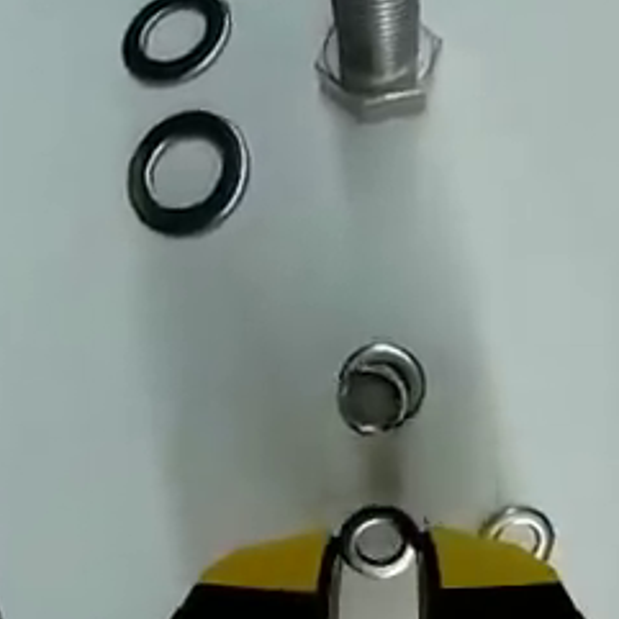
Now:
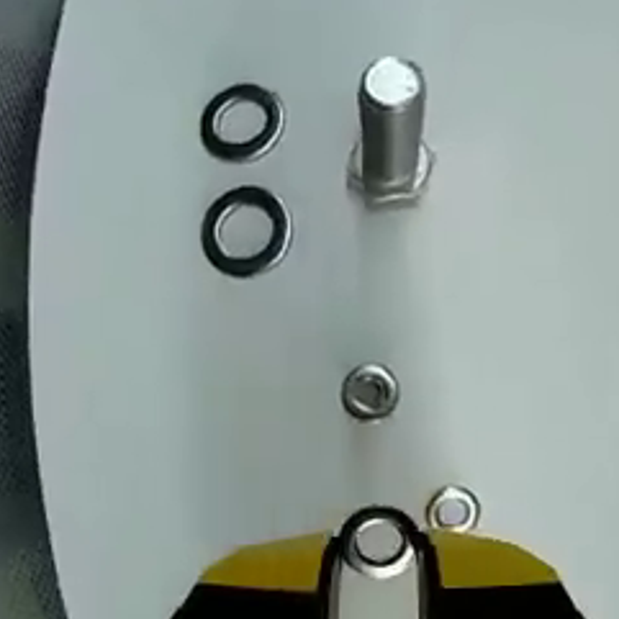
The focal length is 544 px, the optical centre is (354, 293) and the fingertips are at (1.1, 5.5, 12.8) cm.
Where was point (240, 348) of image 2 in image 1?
[192, 322]
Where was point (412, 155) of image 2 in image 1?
[409, 33]
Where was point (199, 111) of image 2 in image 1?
[123, 27]
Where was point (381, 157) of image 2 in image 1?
[366, 36]
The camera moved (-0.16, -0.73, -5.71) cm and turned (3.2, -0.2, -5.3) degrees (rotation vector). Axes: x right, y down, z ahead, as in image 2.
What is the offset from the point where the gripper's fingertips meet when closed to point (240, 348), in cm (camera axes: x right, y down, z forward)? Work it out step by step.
Same point in image 1: (192, 322)
Lens distortion: small
Without the rotation = (192, 322) rotated by (-3.2, 0.2, 5.3) degrees = (190, 337)
Parallax in x = 190 - 240 = -50 px
Pixels from centre = 190 - 354 = -164 px
Depth = (focal length * move right - pixels from centre * move ahead) / parallax = (544 * (-0.16) - (-164) * (-5.71)) / (-50) = (-87.04 - 936.44) / (-50) = -1023.48 / (-50) = 20.5 cm
Right of the camera = (x - centre x) * depth / focal length = (240 - 354) * 20.5 / 544 = -4.3 cm
Down from the camera = (y - centre y) * depth / focal length = (348 - 293) * 20.5 / 544 = 2.1 cm
Offset = (right, down, depth) - fingertips = (-4.3, 2.1, 20.5) - (1.1, 5.5, 12.8) = (-5.4, -3.4, 7.7) cm
Between the fingers? no
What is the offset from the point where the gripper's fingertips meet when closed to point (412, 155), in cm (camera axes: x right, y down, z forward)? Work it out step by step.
Same point in image 1: (409, 33)
Lens distortion: too large to triangulate
Depth by eye ≈ 17.2 cm
Right of the camera ≈ 1.9 cm
Down from the camera ≈ -4.5 cm
Offset = (right, down, depth) - fingertips = (1.9, -4.5, 17.2) - (1.1, 5.5, 12.8) = (0.8, -10.0, 4.4) cm
Between the fingers? no
